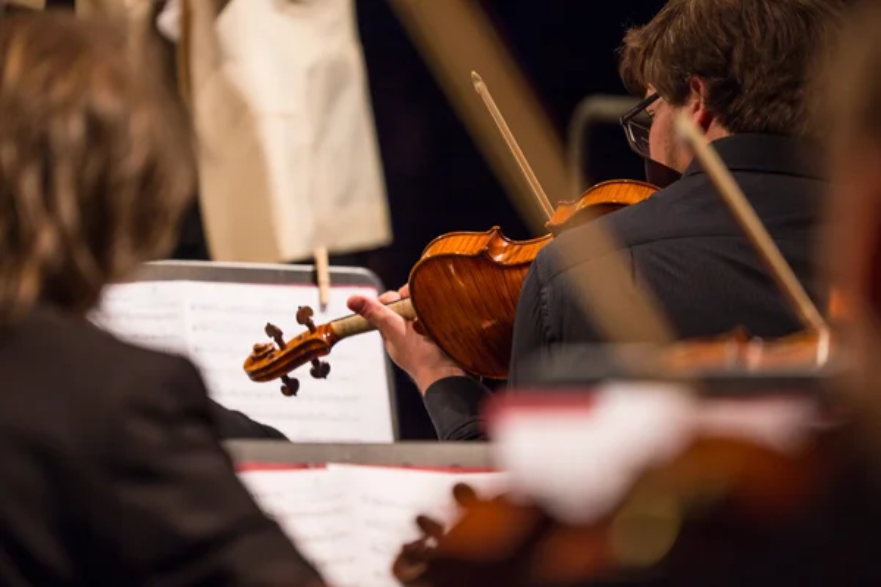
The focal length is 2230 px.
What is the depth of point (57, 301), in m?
1.66
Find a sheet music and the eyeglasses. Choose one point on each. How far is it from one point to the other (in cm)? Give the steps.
Sheet music: pixel (234, 336), depth ≈ 256.7 cm
Eyeglasses: pixel (639, 126), depth ≈ 256.7 cm
Difference in the image plane ≈ 52.6 cm
Depth difference = 256.7 - 256.7 = 0.0 cm
Straight-line distance = √(difference in the image plane² + depth difference²) = √(52.6² + 0.0²) = 52.6 cm
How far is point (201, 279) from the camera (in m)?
2.54
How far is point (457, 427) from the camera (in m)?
2.33
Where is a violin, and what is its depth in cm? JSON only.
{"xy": [450, 297], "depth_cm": 249.5}
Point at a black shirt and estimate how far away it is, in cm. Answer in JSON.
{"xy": [671, 264], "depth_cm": 215.3}
